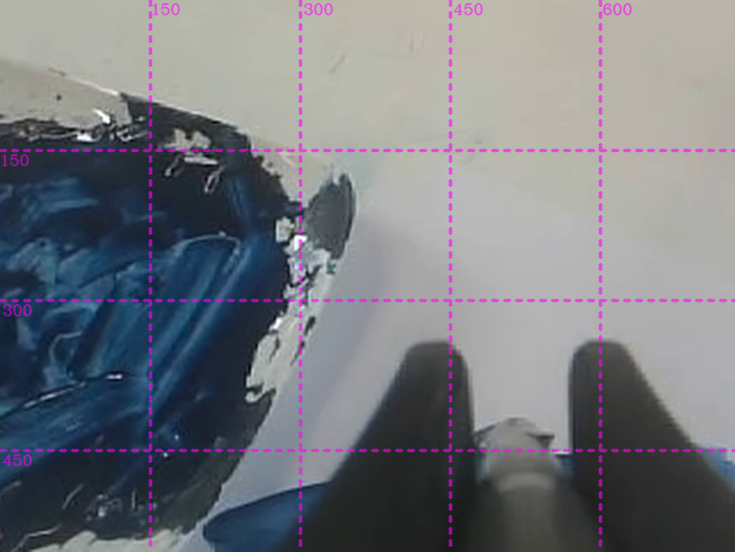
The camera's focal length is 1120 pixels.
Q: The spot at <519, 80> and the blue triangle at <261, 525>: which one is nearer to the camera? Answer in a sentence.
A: That would be the blue triangle at <261, 525>.
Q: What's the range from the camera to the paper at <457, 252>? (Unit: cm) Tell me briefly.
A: 48.5 centimetres.
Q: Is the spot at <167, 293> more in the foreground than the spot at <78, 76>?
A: yep
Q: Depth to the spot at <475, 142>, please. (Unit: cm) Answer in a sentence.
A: I'd say 52.6 centimetres.
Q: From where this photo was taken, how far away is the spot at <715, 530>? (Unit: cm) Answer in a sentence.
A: The spot at <715, 530> sits about 8.1 centimetres away.
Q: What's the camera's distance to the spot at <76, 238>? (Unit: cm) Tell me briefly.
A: 48.4 centimetres from the camera.
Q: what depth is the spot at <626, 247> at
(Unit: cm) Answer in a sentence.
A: The camera is 48.3 centimetres from the spot at <626, 247>.
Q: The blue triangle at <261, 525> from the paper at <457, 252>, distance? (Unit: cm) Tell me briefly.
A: roughly 14.0 centimetres
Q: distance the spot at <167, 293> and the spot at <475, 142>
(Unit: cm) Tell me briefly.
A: About 15.9 centimetres.
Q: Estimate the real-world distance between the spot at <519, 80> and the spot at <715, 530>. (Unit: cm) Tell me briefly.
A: Looks like 48.7 centimetres.
